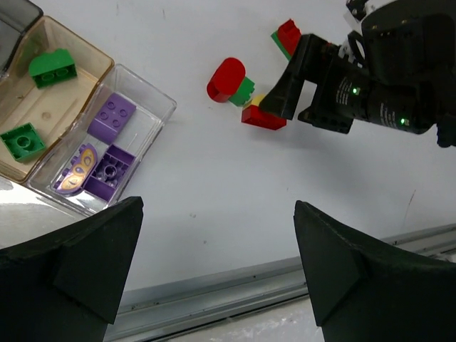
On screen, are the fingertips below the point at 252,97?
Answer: yes
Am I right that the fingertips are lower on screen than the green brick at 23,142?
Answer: yes
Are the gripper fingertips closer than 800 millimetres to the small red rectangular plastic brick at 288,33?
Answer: yes
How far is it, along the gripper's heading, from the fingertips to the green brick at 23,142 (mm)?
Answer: around 136 millimetres
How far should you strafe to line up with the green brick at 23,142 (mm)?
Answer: left by 220 millimetres
